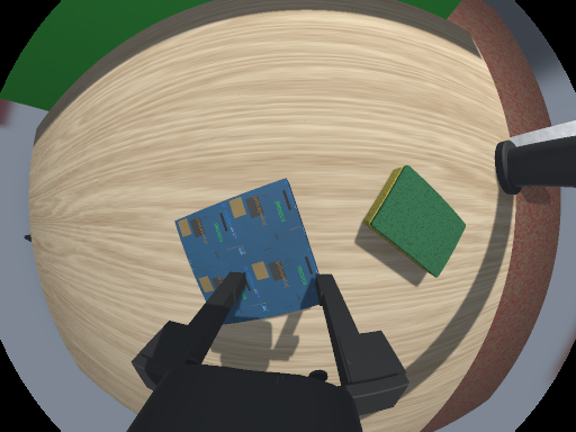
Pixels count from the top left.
Depth estimate for the spot at pixel (473, 128), please. No need to be exact. Spell it out.

seven inches

Depth order question: does the spot at pixel (210, 47) come after the sponge located at (415, 221) going away from the camera? Write 1 for yes and 0 for no.

1

Distance of the spot at pixel (252, 262) from camera < 2.8 inches? Write 1 for yes and 0 for no.

0

